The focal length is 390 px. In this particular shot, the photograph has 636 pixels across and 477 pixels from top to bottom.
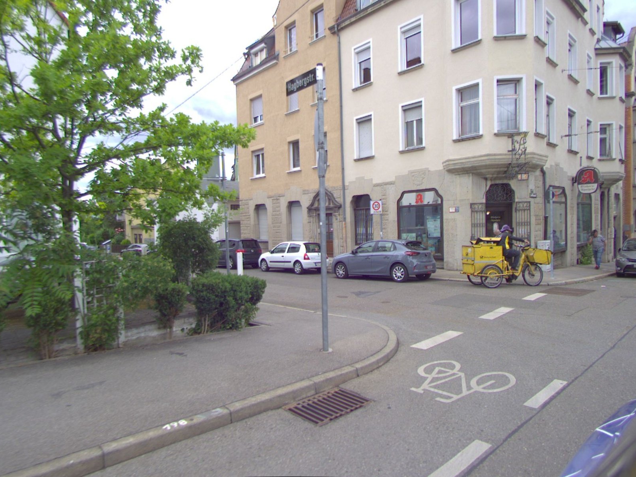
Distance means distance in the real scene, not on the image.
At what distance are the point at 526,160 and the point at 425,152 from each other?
159 inches

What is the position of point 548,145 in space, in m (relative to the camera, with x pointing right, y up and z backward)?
(9.23, 3.61, -16.50)

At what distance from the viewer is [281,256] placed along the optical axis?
58.9 ft

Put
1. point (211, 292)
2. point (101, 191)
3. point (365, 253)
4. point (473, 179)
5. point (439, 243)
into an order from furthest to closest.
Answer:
point (439, 243)
point (473, 179)
point (365, 253)
point (101, 191)
point (211, 292)

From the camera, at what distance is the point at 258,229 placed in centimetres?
2554

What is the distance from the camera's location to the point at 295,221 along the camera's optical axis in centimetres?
2315

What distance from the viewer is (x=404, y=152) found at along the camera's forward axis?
681 inches

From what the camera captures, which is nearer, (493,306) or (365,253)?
(493,306)

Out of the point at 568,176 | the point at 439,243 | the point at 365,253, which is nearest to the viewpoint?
the point at 365,253

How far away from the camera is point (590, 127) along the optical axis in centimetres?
2138

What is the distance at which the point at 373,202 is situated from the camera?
1779 cm

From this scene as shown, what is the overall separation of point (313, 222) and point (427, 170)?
7103 millimetres

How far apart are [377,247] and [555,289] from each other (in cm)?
533

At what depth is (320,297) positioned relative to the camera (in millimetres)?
10489

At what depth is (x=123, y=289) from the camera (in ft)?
14.9

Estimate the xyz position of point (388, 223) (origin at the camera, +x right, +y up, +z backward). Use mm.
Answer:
(3141, 643, -18118)

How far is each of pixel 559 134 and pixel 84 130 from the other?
18223mm

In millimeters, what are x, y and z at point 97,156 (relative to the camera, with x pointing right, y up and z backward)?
(-3953, 1407, -6815)

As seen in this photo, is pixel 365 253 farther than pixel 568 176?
No

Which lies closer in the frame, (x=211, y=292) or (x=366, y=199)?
(x=211, y=292)

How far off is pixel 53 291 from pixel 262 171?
2105 centimetres

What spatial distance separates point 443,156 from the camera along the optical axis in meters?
16.1

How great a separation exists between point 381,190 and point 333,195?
9.59 ft
